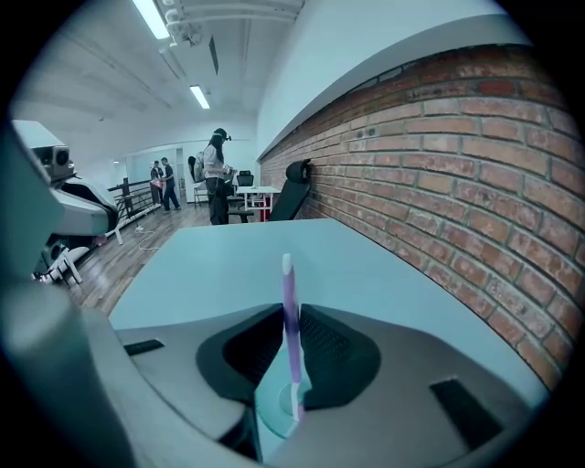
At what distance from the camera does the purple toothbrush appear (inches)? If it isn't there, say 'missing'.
around 3.9 inches
